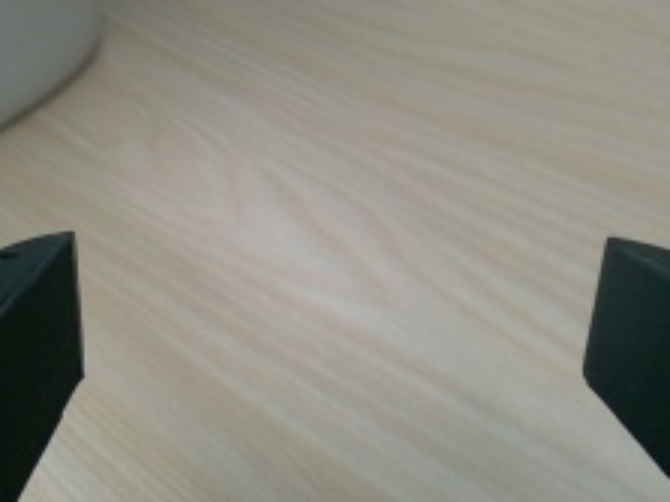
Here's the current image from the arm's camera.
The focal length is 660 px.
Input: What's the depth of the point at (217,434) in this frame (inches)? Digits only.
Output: 7
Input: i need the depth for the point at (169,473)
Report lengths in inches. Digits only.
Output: 7
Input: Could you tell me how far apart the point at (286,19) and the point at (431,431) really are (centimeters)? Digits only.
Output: 19
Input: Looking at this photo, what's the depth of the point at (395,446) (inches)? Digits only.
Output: 7
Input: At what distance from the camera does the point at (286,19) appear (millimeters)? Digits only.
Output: 290
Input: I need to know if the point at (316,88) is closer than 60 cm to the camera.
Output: Yes.
